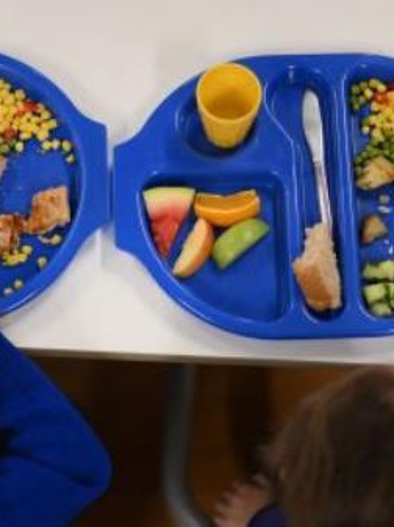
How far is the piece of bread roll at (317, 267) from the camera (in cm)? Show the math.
Edge pixels: (309, 227), (325, 312)
Real size ≈ 10.9 cm
Size in pixels = √((325 − 309)² + (312 − 227)²) = 86 px
Focal length ≈ 760 px
Depth = focal length × real size / size in pixels = 760 × 10.9 / 86 = 96.3 cm
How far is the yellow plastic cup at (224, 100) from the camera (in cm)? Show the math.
Edge pixels: (228, 61), (228, 149)
Real size ≈ 11.4 cm
Size in pixels = 149 − 61 = 88 px
Depth = focal length × real size / size in pixels = 760 × 11.4 / 88 = 98.5 cm
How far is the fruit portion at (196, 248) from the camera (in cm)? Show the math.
Edge pixels: (209, 222), (181, 278)
Real size ≈ 8.2 cm
Size in pixels = √((209 − 181)² + (278 − 222)²) = 63 px
Depth = focal length × real size / size in pixels = 760 × 8.2 / 63 = 98.9 cm
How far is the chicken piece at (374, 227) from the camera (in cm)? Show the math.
Edge pixels: (372, 214), (372, 243)
Real size ≈ 3.9 cm
Size in pixels = 243 − 214 = 29 px
Depth = focal length × real size / size in pixels = 760 × 3.9 / 29 = 102.2 cm
